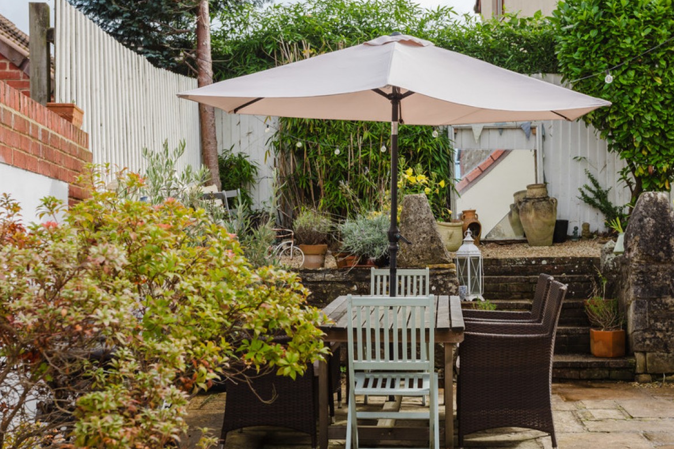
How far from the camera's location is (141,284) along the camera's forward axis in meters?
2.42

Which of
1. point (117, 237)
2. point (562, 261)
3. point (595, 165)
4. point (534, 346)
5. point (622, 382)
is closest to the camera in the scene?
point (117, 237)

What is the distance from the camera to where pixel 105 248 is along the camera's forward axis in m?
2.03

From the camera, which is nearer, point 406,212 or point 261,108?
point 261,108

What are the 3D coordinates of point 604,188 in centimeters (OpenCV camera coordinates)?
(344, -46, 913)

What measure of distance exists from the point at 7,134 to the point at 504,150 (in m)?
8.34

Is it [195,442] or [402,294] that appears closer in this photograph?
[195,442]

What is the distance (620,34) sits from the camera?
8.30 meters

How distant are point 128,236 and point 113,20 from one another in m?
10.3

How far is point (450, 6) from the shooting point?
9329mm

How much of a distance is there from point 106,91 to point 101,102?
0.17m

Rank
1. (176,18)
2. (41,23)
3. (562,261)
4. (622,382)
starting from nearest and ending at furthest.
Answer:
(41,23) → (622,382) → (562,261) → (176,18)

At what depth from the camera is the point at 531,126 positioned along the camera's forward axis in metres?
9.21

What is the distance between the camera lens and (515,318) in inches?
191

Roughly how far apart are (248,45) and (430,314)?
6.54m

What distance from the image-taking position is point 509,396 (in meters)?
3.92

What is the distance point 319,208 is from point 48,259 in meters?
6.55

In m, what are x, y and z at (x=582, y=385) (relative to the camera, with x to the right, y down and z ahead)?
(2.00, 1.31, 5.77)

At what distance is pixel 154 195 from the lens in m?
5.27

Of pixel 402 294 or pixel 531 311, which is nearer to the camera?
pixel 531 311

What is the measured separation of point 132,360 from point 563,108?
2859 millimetres

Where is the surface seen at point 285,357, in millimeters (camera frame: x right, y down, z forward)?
(-180, 468, 2531)

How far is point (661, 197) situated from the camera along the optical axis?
5949 mm
